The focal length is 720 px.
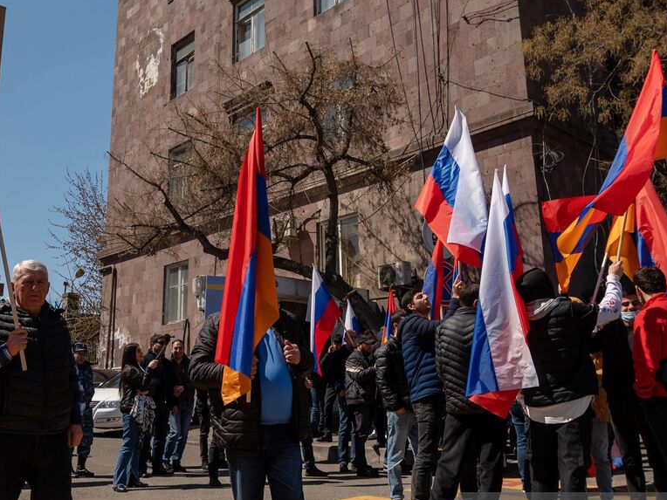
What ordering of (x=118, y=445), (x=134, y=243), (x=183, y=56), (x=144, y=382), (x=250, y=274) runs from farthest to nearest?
1. (x=183, y=56)
2. (x=134, y=243)
3. (x=118, y=445)
4. (x=144, y=382)
5. (x=250, y=274)

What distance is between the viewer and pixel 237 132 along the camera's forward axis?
18239mm

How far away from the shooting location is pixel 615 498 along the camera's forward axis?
6.79m

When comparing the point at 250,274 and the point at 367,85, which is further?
the point at 367,85

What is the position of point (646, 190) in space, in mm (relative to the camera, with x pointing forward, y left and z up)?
(7133, -3199, 612)

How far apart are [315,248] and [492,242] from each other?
15.7 metres

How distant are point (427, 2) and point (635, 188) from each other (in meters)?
14.1

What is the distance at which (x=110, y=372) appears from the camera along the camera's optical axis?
60.7 ft

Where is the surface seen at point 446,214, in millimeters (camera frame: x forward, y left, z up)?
(6399, -1012, 318)

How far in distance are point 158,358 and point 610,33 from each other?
11.6m

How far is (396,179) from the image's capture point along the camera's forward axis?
18104 millimetres

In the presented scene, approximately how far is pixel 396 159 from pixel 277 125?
3.14 meters

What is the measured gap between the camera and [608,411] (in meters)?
6.18

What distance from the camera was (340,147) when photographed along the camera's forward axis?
58.6ft

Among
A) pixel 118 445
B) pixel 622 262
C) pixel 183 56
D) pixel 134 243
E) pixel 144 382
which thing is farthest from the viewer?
pixel 183 56

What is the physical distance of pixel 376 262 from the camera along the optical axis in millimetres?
18872

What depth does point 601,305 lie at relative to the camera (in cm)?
543

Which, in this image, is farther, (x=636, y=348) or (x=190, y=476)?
(x=190, y=476)

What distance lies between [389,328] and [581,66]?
10.6 meters

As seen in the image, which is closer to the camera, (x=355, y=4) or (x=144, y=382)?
(x=144, y=382)

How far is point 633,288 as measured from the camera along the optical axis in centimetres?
724

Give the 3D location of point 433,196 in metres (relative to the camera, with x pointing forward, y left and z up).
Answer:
(6.59, -0.92, 0.49)

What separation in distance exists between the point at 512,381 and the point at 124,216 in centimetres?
1758
